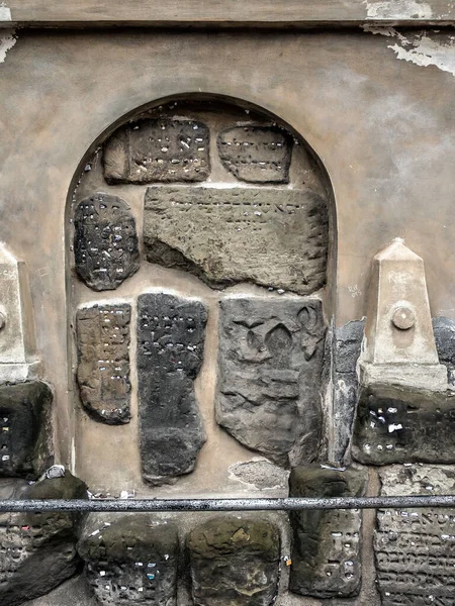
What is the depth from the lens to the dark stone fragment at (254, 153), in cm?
256.2
